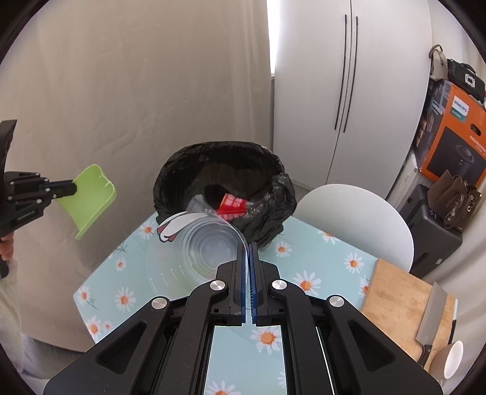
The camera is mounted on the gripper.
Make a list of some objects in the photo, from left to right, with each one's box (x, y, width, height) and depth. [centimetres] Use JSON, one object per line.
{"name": "black trash bag", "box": [153, 142, 144, 105], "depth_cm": 44.2}
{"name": "red plastic wrapper", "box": [216, 193, 33, 28], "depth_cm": 37.9}
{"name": "white chair", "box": [293, 184, 121, 88], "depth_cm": 43.3}

